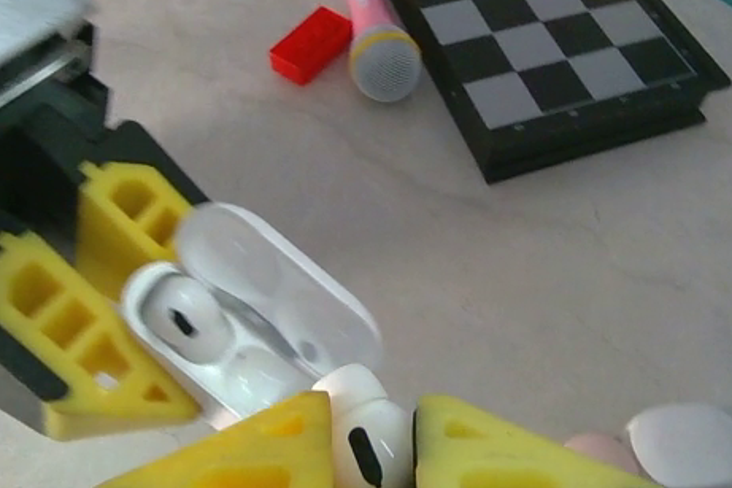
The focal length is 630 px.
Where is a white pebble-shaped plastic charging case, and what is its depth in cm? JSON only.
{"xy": [229, 248], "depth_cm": 15.3}
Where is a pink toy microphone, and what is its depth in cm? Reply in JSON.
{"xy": [383, 50], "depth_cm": 43.6}
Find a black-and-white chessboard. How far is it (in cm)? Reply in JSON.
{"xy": [559, 61], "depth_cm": 43.9}
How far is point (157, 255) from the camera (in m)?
0.154
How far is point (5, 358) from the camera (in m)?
0.134
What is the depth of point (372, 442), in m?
0.085
